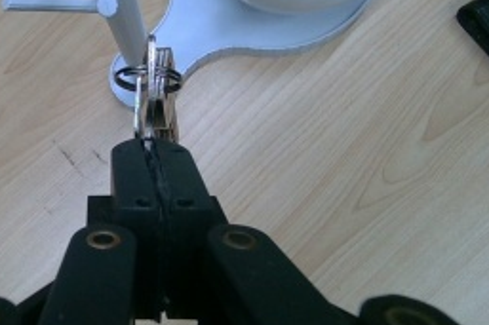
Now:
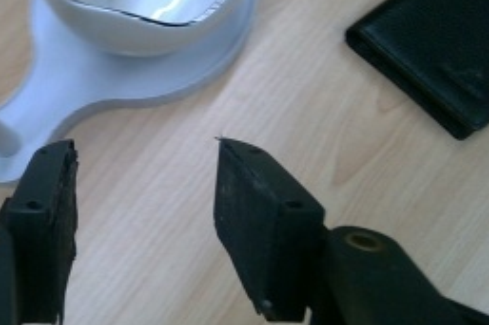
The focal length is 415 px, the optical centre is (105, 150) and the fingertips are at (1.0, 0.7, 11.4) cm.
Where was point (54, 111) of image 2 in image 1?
[188, 51]
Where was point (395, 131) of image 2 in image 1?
[484, 102]
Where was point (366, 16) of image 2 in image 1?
out of view
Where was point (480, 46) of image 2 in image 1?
out of view
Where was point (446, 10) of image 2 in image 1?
out of view
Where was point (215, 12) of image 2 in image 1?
out of view
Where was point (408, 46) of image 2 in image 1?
out of view
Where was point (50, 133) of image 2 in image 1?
[183, 71]
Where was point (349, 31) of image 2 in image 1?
[462, 8]
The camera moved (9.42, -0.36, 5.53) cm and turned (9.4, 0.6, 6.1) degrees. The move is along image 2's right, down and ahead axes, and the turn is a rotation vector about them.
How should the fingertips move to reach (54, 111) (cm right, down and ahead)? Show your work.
Match in image 1: (188, 51)
Lens distortion: small
With the camera's turn undone = (188, 51) rotated by (-9.4, -0.6, -6.1) degrees = (174, 113)
Parallax in x = 174 - 54 = 120 px
Pixels from centre = 174 - 105 = 69 px
Depth = (focal length · move right - pixels from centre · move ahead) / parallax = (415 · 9.42 - 69 · 5.53) / 120 = (3909.3 - 381.57) / 120 = 3527.73 / 120 = 29.4 cm
Right of the camera = (x - centre x) · depth / focal length = (54 - 105) · 29.4 / 415 = -3.6 cm
Down from the camera = (y - centre y) · depth / focal length = (111 - 150) · 29.4 / 415 = -2.8 cm
Offset = (right, down, depth) - fingertips = (-3.6, -2.8, 29.4) - (1.0, 0.7, 11.4) = (-4.6, -3.5, 18.0) cm
Between the fingers? no
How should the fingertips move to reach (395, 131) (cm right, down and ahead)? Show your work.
Match in image 1: (484, 102)
Lens distortion: small
With the camera's turn undone = (484, 102) rotated by (-9.4, -0.6, -6.1) degrees = (468, 131)
Parallax in x = 468 - 395 = 73 px
Pixels from centre = 468 - 105 = 363 px
Depth = (focal length · move right - pixels from centre · move ahead) / parallax = (415 · 9.42 - 363 · 5.53) / 73 = (3909.3 - 2007.39) / 73 = 1901.91 / 73 = 26.1 cm
Right of the camera ≈ 18.5 cm
Down from the camera ≈ -1.2 cm
Offset = (right, down, depth) - fingertips = (18.5, -1.2, 26.1) - (1.0, 0.7, 11.4) = (17.5, -1.9, 14.7) cm
Between the fingers? no
